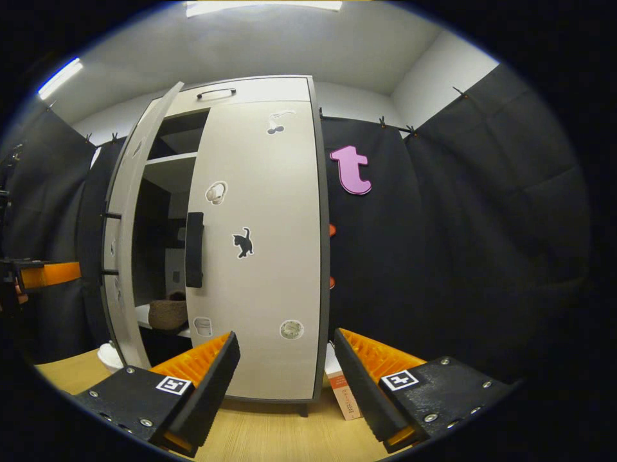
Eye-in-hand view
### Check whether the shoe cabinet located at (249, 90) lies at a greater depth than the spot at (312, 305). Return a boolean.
True

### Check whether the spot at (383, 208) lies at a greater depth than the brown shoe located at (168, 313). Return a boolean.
True

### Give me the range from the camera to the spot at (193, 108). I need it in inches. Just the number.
15.8

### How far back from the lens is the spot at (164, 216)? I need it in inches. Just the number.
23.8

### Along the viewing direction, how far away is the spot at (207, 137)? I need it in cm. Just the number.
38.2

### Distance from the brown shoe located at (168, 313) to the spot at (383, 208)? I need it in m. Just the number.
0.904

